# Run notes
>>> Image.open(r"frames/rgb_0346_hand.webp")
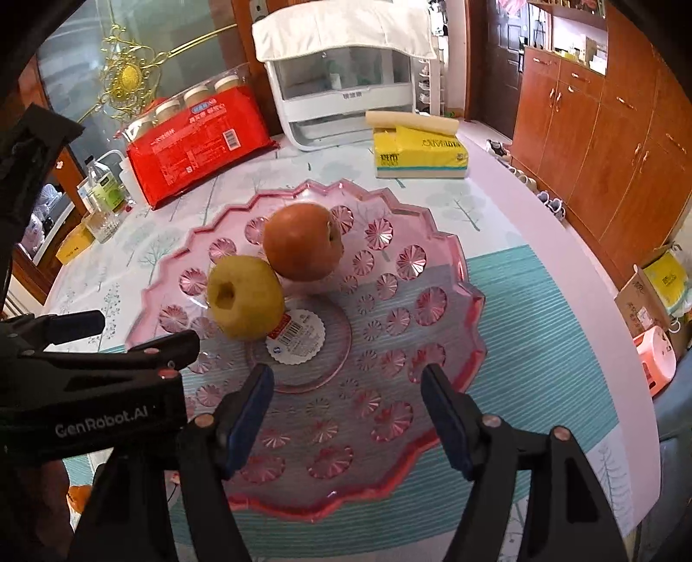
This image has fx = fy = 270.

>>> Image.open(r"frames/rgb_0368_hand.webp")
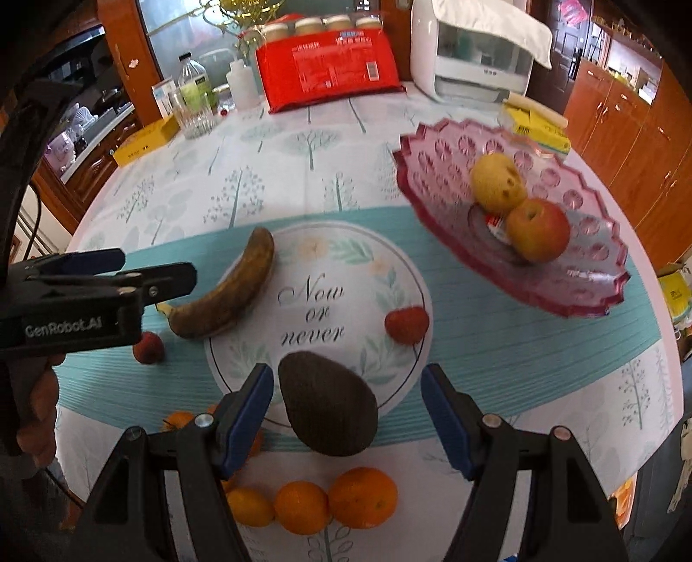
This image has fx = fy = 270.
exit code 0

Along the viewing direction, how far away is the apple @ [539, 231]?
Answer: 7 inches.
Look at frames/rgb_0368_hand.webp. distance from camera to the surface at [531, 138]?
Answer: Roughly 13 inches.
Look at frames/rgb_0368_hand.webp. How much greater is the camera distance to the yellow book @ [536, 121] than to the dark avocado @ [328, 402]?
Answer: by 6 inches
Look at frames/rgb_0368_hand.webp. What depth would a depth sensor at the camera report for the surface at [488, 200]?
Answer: That's 9 inches.
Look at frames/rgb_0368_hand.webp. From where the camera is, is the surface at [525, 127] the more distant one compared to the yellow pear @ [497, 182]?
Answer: Yes
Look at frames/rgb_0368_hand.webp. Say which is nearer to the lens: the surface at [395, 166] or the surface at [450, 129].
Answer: The surface at [450, 129] is in front.
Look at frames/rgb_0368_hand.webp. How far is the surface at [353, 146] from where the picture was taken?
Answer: That's 13 inches.
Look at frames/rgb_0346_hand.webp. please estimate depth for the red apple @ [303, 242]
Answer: Looks like 8 inches.
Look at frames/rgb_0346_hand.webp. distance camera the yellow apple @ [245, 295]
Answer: It's 7 inches away.
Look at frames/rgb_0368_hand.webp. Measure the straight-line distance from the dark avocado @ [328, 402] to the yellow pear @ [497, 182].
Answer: Approximately 10 inches.
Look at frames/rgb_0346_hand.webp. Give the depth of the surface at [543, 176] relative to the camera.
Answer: Approximately 53 inches.
